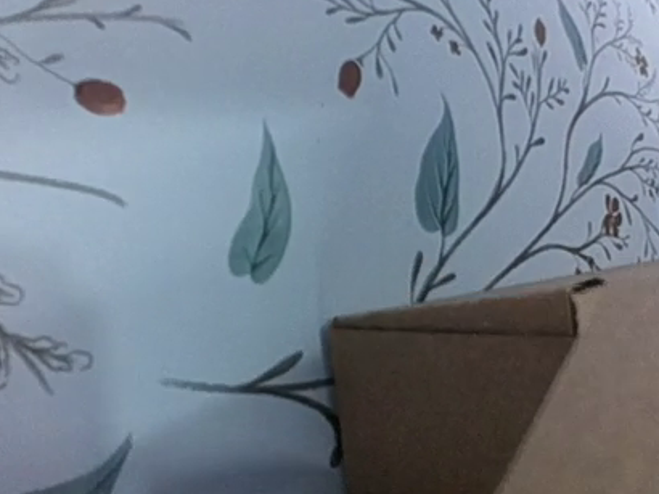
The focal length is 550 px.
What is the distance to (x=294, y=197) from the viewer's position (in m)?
0.096

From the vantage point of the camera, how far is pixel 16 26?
6.9 cm

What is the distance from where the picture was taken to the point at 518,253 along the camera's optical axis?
13.4cm

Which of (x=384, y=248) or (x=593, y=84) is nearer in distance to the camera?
(x=384, y=248)

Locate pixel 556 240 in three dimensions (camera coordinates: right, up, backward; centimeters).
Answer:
(6.4, 0.2, -14.6)

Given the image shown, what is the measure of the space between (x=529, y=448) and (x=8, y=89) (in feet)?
0.278

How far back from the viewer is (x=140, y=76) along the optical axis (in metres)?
0.081

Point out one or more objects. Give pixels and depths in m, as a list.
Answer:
- brown end wall [482,430]: 0.065 m

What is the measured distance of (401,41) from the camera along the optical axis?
0.115 metres

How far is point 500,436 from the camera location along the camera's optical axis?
0.062 metres

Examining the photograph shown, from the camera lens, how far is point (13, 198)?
68 mm

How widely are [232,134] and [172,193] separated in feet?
0.049

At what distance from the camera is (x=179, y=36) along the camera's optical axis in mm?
85

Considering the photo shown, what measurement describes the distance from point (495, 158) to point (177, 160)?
0.082 metres

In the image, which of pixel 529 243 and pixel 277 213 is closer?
pixel 277 213

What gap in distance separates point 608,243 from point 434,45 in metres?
0.094

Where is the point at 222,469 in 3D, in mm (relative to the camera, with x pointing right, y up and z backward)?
(-18, -36, -84)

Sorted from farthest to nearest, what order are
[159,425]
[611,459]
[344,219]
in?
[344,219]
[159,425]
[611,459]
